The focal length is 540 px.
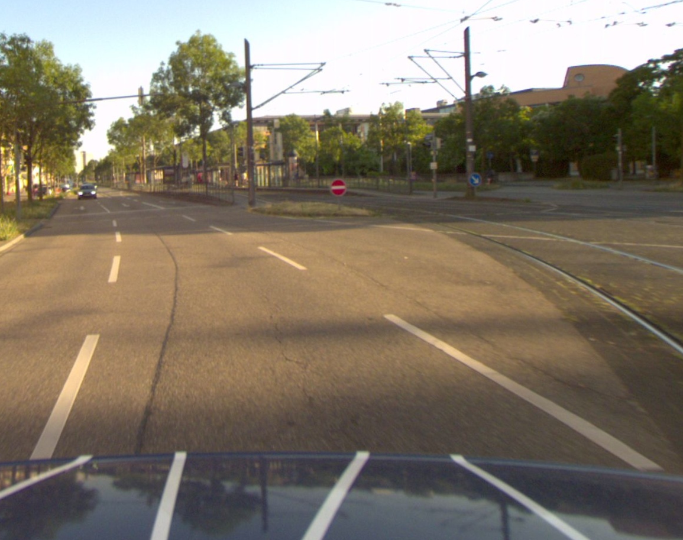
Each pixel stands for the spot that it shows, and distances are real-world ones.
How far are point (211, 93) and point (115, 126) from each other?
39825 mm

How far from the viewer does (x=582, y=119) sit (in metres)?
48.6

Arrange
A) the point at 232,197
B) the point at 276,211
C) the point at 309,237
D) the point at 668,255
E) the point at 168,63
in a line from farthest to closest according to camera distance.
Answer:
the point at 168,63 → the point at 232,197 → the point at 276,211 → the point at 309,237 → the point at 668,255

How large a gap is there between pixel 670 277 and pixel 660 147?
45260 mm

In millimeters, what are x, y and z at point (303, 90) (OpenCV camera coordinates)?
(-2031, -9234, 27598)

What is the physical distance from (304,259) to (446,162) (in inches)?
2266

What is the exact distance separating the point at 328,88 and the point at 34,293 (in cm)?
2233

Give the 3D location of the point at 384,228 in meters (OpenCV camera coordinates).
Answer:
(0.91, -1.12, 15.04)

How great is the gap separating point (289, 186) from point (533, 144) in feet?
81.9

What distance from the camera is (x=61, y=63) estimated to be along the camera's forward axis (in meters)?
30.7

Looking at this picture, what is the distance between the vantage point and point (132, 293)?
25.4 ft

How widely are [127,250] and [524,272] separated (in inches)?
326

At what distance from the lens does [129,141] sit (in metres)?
57.5

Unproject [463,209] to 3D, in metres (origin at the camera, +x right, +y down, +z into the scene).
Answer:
(3.84, -2.19, 20.61)

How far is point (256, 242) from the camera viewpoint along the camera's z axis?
12728mm

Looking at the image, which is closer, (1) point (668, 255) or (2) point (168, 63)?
(1) point (668, 255)

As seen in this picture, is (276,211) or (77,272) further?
(276,211)

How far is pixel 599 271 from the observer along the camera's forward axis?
928 centimetres

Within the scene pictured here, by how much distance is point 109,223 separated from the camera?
2022 cm

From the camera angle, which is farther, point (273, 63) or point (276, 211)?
point (273, 63)

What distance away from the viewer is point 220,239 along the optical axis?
13.6 meters

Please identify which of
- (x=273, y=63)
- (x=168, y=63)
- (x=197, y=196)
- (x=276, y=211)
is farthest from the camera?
(x=197, y=196)

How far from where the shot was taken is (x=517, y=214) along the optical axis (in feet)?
59.3
